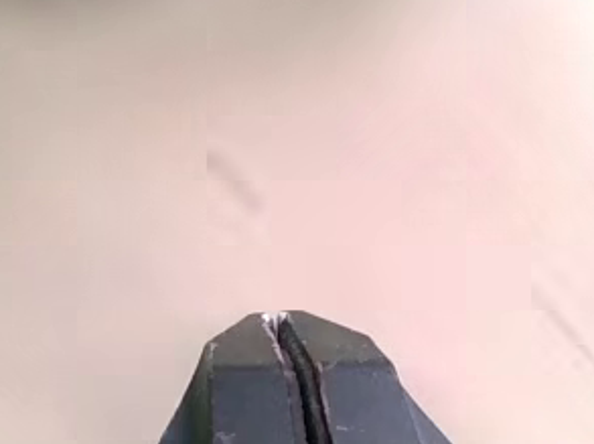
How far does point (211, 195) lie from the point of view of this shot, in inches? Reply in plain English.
Looking through the camera, point (211, 195) is about 4.5 in away.

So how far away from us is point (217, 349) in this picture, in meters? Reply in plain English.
The distance from the camera to point (217, 349) is 0.081 m.

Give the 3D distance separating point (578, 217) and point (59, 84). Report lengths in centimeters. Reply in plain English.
Going straight from point (578, 217) to point (59, 84) covers 7.9 cm.

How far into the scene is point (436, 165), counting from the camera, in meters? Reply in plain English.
The estimated depth of point (436, 165) from the camera is 0.122 m.

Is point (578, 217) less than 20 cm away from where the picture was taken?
yes

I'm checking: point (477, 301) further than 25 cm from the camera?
no

